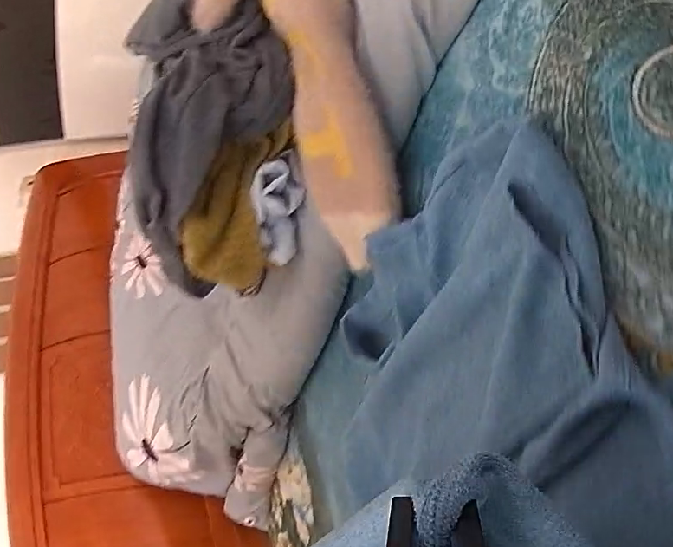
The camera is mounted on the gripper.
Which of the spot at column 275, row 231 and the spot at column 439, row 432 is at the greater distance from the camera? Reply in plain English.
The spot at column 275, row 231 sits farther back.

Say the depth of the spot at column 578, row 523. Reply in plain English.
Its depth is about 18.3 cm.

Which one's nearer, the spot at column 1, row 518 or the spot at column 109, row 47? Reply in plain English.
The spot at column 1, row 518 is nearer.

